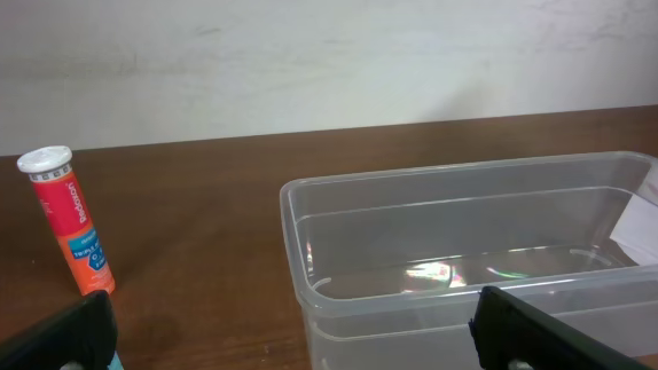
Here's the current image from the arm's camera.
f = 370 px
To put the small bottle at column 42, row 163 at the image centre by sliding the object itself, should it move right or left? Return JSON. Answer: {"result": "right"}
From the camera's view, is it false that the small bottle at column 42, row 163 is to the right of the gripper? Return JSON. Answer: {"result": "yes"}
